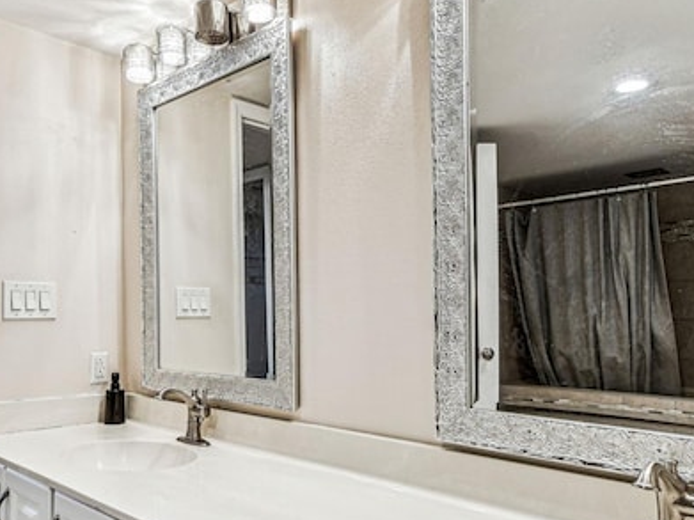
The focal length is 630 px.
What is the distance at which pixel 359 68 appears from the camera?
1524mm

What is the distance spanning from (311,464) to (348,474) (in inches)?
5.0

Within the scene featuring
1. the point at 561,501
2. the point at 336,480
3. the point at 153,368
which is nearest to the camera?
the point at 561,501

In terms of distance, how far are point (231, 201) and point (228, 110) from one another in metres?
0.27

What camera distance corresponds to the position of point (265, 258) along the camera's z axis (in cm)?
169

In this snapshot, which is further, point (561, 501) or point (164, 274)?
point (164, 274)

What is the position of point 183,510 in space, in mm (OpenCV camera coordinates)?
(-306, 469, 1131)

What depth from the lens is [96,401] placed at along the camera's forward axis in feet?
6.77

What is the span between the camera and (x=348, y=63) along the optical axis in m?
1.55

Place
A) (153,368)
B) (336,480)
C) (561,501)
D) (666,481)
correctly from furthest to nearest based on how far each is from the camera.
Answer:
(153,368), (336,480), (561,501), (666,481)

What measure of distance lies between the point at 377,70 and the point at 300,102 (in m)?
0.25

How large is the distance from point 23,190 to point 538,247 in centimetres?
158

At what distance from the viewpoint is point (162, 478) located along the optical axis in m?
1.36

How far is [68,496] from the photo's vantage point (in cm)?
130

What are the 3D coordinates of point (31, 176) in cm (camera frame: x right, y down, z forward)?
(-102, -27, 197)

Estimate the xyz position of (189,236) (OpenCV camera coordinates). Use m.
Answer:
(-0.50, -0.07, 1.96)

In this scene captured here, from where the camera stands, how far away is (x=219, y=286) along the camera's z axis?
185 cm

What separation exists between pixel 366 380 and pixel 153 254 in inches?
37.8

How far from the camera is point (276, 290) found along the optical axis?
1.65m

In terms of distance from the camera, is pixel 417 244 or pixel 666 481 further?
pixel 417 244

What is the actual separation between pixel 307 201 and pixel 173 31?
0.75 metres

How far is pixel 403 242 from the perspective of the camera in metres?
1.41

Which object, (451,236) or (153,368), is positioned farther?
(153,368)
